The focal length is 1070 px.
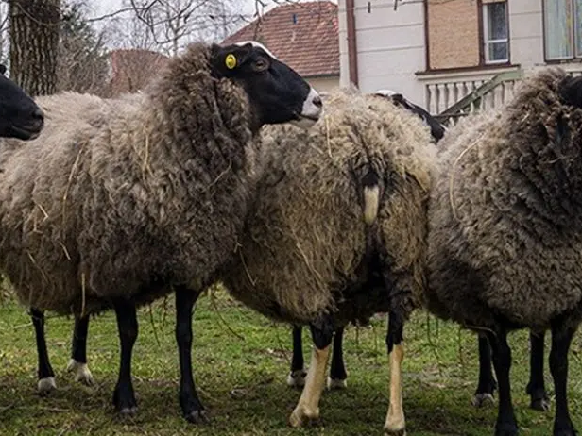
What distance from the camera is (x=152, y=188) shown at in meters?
6.05

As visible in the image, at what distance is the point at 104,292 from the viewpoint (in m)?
6.23

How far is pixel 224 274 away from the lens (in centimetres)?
643

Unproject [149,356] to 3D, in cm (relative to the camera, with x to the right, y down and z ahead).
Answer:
(-111, 109, 840)

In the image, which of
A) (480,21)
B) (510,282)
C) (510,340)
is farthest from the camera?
(480,21)

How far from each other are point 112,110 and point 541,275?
282 centimetres

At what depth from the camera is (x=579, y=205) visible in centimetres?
571

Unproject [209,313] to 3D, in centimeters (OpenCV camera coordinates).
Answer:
(-76, 90, 1000)

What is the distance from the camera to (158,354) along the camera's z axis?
334 inches

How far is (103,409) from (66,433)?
2.11ft

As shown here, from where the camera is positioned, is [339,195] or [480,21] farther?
[480,21]

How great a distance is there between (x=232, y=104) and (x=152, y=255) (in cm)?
98

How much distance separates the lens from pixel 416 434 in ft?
19.7

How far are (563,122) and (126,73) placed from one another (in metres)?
24.4

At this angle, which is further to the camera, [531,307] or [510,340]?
[510,340]

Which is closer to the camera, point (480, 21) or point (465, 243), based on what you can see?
point (465, 243)

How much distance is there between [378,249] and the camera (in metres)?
6.01

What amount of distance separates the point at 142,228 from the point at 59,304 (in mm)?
1018

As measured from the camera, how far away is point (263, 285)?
20.5 feet

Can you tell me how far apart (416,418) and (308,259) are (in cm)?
123

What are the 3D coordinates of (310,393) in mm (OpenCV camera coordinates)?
(110, 1005, 6172)

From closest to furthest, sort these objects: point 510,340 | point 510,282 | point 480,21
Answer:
point 510,282 → point 510,340 → point 480,21

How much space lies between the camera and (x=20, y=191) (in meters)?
6.71
